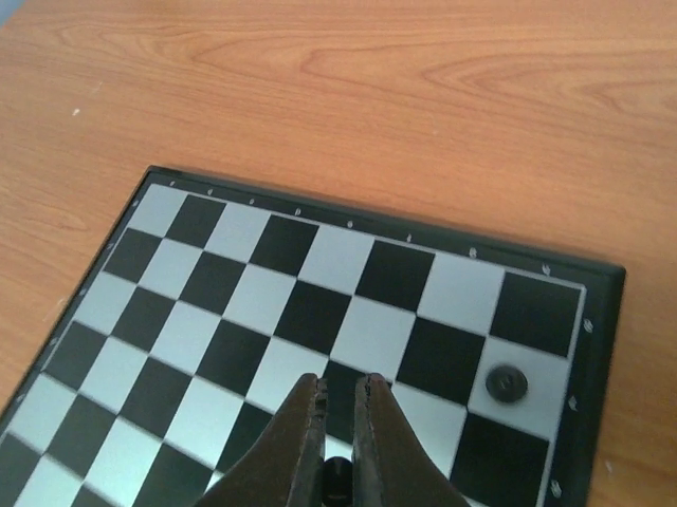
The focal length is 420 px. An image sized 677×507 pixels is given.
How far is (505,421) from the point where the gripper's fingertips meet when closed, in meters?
0.10

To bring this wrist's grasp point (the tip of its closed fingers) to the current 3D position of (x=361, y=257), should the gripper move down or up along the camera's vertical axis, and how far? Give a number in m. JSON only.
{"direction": "up", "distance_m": 0.030}

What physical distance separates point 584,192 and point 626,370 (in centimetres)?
8.7

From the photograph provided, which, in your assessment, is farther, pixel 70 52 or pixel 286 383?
pixel 70 52

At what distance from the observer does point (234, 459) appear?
183 millimetres

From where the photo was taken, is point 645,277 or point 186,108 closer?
point 645,277

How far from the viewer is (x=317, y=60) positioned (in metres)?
0.30

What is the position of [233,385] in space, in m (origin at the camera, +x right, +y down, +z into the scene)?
(-0.050, 0.064, 0.198)

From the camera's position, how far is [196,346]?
0.21m

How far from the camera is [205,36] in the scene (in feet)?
1.16

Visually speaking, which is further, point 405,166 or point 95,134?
point 95,134

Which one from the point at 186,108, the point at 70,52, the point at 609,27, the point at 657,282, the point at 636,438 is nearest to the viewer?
the point at 636,438

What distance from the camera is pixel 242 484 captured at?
0.167ft

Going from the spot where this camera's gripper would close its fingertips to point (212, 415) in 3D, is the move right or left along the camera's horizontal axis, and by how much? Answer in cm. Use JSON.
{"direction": "left", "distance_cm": 6.1}

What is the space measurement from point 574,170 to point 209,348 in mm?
209

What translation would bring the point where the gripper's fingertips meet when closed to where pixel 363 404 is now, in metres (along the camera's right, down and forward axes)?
(0.003, -0.005, -0.022)

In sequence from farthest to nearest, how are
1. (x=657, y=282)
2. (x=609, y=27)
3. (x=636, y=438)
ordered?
1. (x=609, y=27)
2. (x=657, y=282)
3. (x=636, y=438)

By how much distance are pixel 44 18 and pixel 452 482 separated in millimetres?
584

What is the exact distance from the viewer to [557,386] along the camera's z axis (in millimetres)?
162

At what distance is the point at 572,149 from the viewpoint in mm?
218

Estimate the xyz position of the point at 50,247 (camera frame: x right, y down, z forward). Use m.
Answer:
(-0.208, -0.003, 0.296)

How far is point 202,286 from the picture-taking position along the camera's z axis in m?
0.23

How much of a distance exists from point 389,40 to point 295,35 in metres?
0.08

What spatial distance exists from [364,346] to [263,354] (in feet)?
0.16

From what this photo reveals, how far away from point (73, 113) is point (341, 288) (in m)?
0.32

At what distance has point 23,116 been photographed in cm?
38.0

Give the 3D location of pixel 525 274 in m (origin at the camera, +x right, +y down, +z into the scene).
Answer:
(0.083, 0.010, 0.183)
